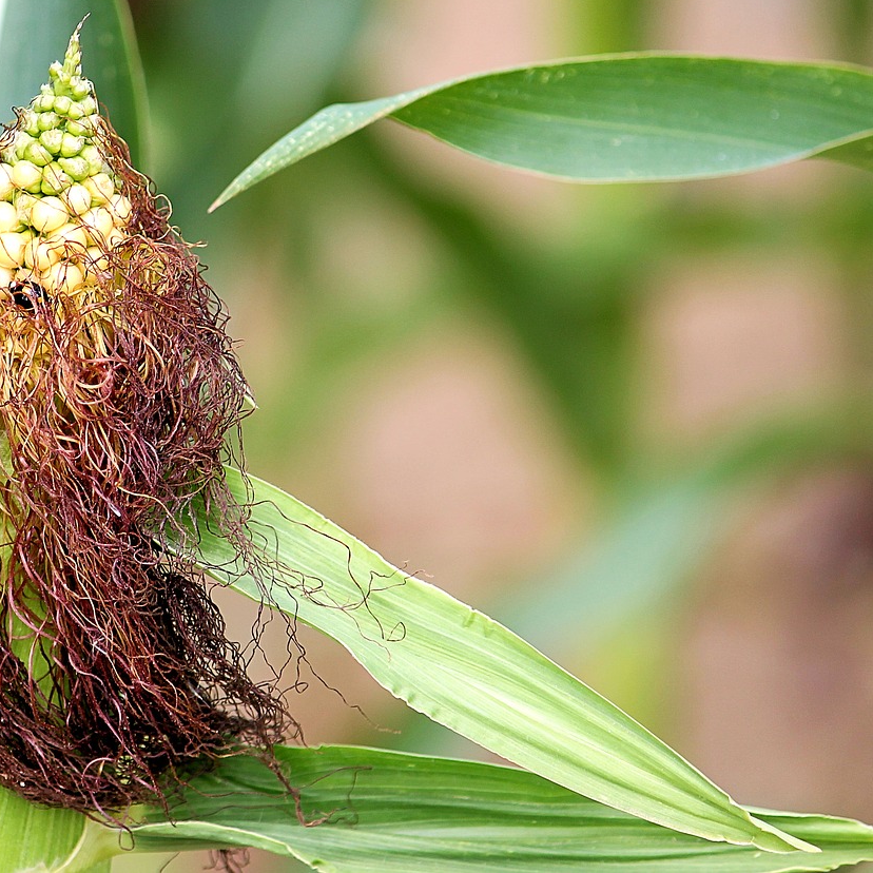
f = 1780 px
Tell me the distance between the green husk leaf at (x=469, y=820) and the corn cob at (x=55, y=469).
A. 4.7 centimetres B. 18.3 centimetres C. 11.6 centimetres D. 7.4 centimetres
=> C
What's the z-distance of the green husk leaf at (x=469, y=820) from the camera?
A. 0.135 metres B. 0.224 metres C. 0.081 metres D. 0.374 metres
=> D
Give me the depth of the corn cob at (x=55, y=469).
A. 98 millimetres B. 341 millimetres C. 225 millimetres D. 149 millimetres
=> B
